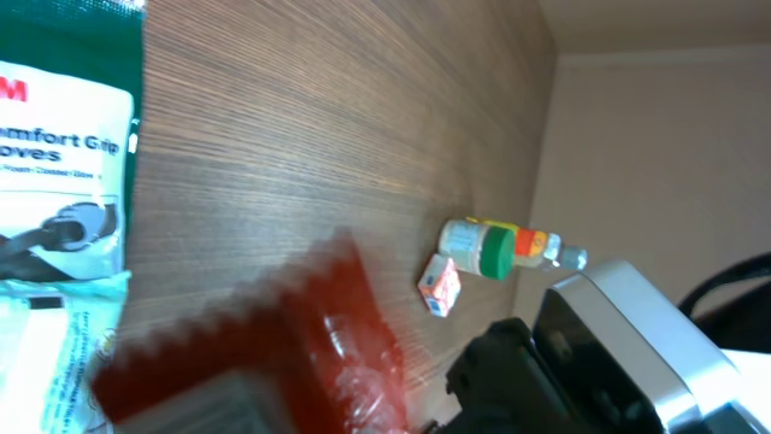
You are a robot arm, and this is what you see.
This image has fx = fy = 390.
Assume the green packet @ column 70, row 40 stays where it is. Does the gripper need to move right to align with it? Answer in JSON.
=> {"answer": false}
To end up at the green lid, should the green packet be nudged left or right? Answer in JSON.
=> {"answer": "right"}
Say whether the green lid appears up or down from the green packet in the image. Answer in JSON.
=> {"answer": "down"}
